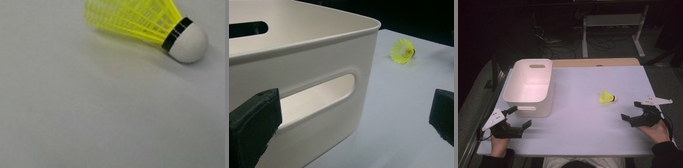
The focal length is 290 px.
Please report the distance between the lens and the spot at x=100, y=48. I'd say 213 millimeters.
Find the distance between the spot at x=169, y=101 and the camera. I'd say 181 millimeters.
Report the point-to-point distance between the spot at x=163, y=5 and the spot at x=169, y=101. roughly 63 millimeters
